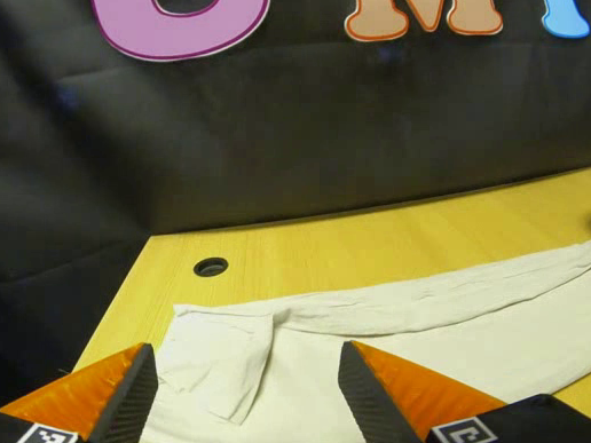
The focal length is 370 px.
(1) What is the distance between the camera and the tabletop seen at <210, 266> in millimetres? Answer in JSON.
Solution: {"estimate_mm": 519}
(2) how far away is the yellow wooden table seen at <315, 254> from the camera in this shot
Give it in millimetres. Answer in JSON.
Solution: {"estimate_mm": 524}
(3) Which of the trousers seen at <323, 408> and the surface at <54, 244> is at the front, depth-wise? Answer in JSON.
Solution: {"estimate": "trousers seen at <323, 408>"}
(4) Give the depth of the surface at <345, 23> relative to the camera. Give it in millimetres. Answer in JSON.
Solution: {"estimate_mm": 459}
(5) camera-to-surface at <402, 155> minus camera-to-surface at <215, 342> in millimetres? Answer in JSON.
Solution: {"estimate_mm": 233}
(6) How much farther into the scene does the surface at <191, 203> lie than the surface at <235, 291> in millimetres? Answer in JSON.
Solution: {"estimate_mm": 121}
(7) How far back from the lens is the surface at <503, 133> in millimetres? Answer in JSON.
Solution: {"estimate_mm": 605}
